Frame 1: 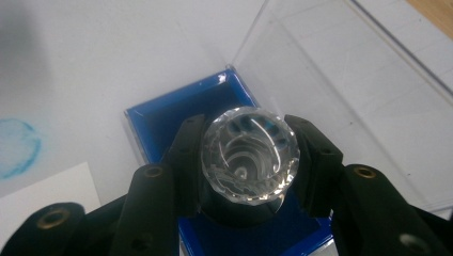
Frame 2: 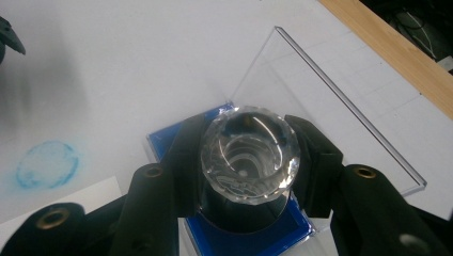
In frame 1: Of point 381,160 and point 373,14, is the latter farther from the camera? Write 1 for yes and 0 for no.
1
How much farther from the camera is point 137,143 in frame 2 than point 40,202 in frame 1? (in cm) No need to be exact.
7
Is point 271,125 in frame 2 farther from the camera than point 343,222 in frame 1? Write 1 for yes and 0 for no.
1
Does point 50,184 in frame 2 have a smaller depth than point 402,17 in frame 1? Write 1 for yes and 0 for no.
1
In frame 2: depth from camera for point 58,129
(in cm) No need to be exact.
22
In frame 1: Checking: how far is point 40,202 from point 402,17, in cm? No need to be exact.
35
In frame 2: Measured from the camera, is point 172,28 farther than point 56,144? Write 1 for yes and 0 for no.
1
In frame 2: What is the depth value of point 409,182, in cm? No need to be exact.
13
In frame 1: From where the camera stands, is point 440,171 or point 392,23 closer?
point 440,171
